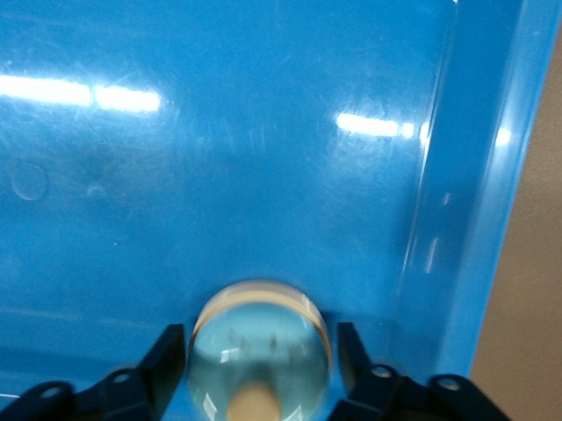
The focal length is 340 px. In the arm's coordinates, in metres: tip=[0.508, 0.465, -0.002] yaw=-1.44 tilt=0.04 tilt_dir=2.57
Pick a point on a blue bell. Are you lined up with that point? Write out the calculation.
Blue bell: at (260, 320)
Where the gripper would land: (260, 335)
Gap right in the image ≈ 0.003 m
Gap up in the image ≈ 0.022 m
Image right, in the arm's axes = (cos(yaw), sin(yaw)) = (cos(-1.44), sin(-1.44)) = (0.130, -0.991)
Image up, in the arm's axes = (-sin(yaw), cos(yaw)) = (0.991, 0.130)
Move = gap right × image right + gap up × image up = 0.003 × (0.130, -0.991) + 0.022 × (0.991, 0.130) = (0.022, 0.000) m
Target = tip + move = (0.508, 0.465) + (0.022, 0.000) = (0.530, 0.465) m
Length of the move = √(0.022² + 0.000²) = 0.022 m
Lined up (within 0.02 m)? 0.022 ≥ 0.02, so no
